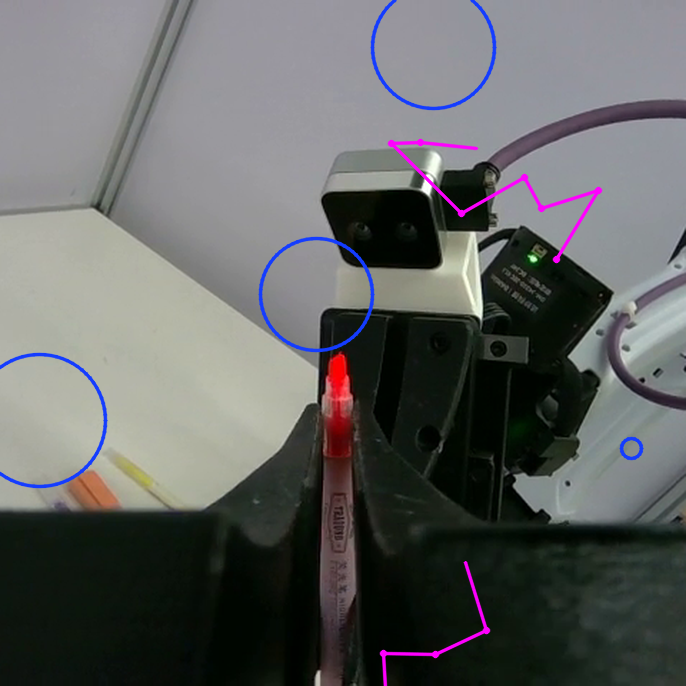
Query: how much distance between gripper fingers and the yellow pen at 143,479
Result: 42.3 centimetres
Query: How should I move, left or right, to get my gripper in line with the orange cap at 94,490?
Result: Left
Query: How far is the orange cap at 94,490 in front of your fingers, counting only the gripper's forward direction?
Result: 12.1 centimetres
